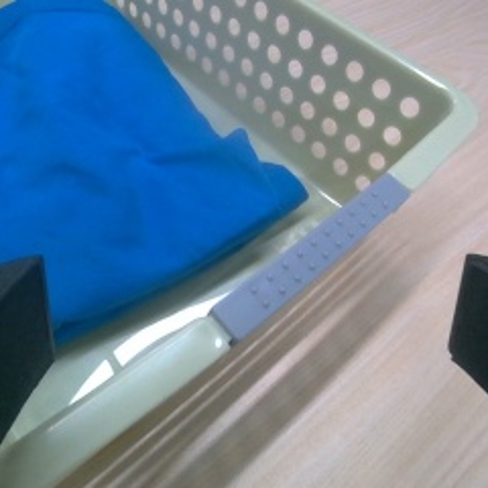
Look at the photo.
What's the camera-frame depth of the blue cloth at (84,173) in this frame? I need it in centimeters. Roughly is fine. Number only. 20
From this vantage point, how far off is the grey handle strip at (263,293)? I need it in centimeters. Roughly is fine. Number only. 11
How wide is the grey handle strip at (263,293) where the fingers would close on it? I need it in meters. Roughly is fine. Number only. 0.01
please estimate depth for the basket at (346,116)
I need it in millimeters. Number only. 213
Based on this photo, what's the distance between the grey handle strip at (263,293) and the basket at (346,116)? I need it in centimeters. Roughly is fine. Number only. 14
